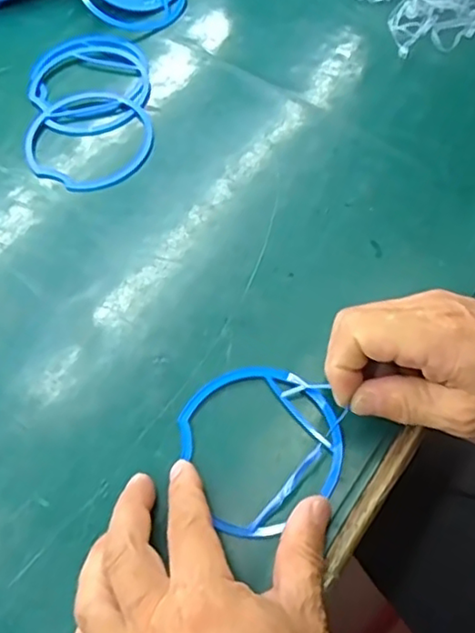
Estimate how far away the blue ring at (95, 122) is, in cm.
46.2
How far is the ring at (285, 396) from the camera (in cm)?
33.9
